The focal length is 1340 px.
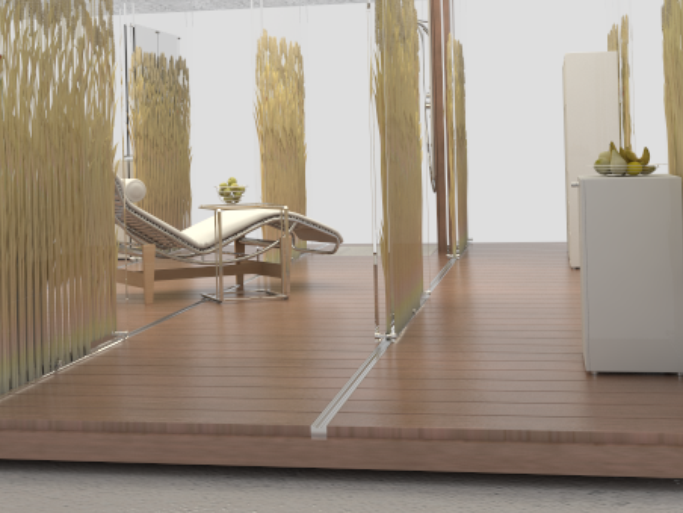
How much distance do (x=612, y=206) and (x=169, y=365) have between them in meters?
1.86

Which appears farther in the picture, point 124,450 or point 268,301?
point 268,301

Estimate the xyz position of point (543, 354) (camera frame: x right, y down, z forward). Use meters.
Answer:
(0.82, 0.40, 5.62)

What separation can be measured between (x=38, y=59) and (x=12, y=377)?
1225mm

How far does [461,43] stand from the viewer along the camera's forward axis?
11144 millimetres

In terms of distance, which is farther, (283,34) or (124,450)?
(283,34)

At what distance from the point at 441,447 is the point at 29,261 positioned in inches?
71.2

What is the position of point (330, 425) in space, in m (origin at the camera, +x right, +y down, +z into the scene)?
(-0.04, 0.53, 4.26)

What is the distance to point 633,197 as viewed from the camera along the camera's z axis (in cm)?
502

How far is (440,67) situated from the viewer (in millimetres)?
10987

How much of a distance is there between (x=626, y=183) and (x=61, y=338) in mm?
2280

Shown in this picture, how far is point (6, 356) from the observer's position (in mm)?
4821

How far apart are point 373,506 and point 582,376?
1.43 meters

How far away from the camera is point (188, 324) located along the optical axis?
6.75 m

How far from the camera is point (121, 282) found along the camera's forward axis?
6143 mm

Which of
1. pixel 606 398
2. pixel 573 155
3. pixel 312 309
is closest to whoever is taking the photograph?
pixel 606 398

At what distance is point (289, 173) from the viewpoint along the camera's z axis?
402 inches

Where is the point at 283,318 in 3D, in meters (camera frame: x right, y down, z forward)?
(-0.30, 0.32, 6.93)

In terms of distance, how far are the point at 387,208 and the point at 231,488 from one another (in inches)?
83.9

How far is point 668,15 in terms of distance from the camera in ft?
17.7

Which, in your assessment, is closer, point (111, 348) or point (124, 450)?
point (124, 450)

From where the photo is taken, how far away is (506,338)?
6106mm

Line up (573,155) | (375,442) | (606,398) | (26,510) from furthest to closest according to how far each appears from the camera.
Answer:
1. (573,155)
2. (606,398)
3. (375,442)
4. (26,510)
